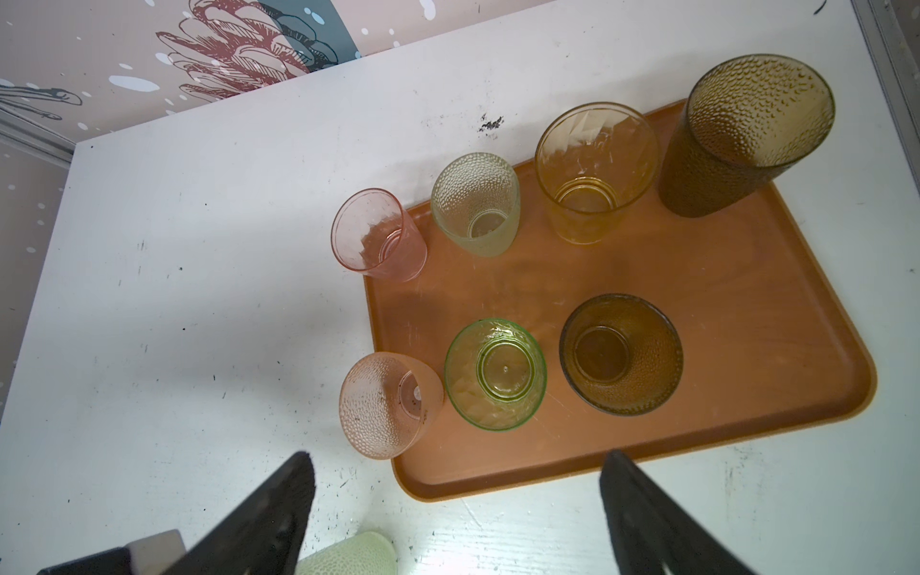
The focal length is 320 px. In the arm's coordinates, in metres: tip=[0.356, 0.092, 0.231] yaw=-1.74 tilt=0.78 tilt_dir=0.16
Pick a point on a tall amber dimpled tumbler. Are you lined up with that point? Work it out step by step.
Tall amber dimpled tumbler: at (586, 194)
Where the gripper would land if lowered straight down: (516, 415)
Gap right in the picture ≈ 0.068 m
Gap up in the picture ≈ 0.183 m
Picture right, in the arm's axes = (cos(yaw), sin(yaw)) = (cos(-1.74), sin(-1.74)) = (-0.168, -0.986)
Picture up, in the arm's axes = (-sin(yaw), cos(yaw)) = (0.986, -0.168)
Move = gap right × picture right + gap up × picture up = 0.068 × (-0.168, -0.986) + 0.183 × (0.986, -0.168) = (0.169, -0.098) m
New position = tip + move = (0.356, 0.092) + (0.169, -0.098) = (0.525, -0.006) m
Distance to move = √(0.169² + (-0.098)²) = 0.195 m
Lined up (within 0.02 m)? 0.195 ≥ 0.02, so no
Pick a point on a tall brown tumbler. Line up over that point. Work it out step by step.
Tall brown tumbler: at (758, 110)
Where the gripper would land if lowered straight down: (516, 415)
Gap right in the picture ≈ 0.182 m
Gap up in the picture ≈ 0.195 m
Picture right, in the arm's axes = (cos(yaw), sin(yaw)) = (cos(-1.74), sin(-1.74)) = (-0.168, -0.986)
Picture up, in the arm's axes = (-sin(yaw), cos(yaw)) = (0.986, -0.168)
Move = gap right × picture right + gap up × picture up = 0.182 × (-0.168, -0.986) + 0.195 × (0.986, -0.168) = (0.162, -0.212) m
New position = tip + move = (0.356, 0.092) + (0.162, -0.212) = (0.518, -0.120) m
Distance to move = √(0.162² + (-0.212)²) = 0.267 m
Already lined up (within 0.02 m)? 0.267 ≥ 0.02, so no
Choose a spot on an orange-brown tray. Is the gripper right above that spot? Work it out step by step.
Orange-brown tray: at (777, 362)
Where the gripper would land if lowered straight down: (516, 415)
Gap right in the picture ≈ 0.193 m
Gap up in the picture ≈ 0.032 m
Picture right, in the arm's axes = (cos(yaw), sin(yaw)) = (cos(-1.74), sin(-1.74)) = (-0.168, -0.986)
Picture up, in the arm's axes = (-sin(yaw), cos(yaw)) = (0.986, -0.168)
Move = gap right × picture right + gap up × picture up = 0.193 × (-0.168, -0.986) + 0.032 × (0.986, -0.168) = (-0.001, -0.196) m
New position = tip + move = (0.356, 0.092) + (-0.001, -0.196) = (0.355, -0.104) m
Distance to move = √((-0.001)² + (-0.196)²) = 0.196 m
Lined up (within 0.02 m)? 0.196 ≥ 0.02, so no
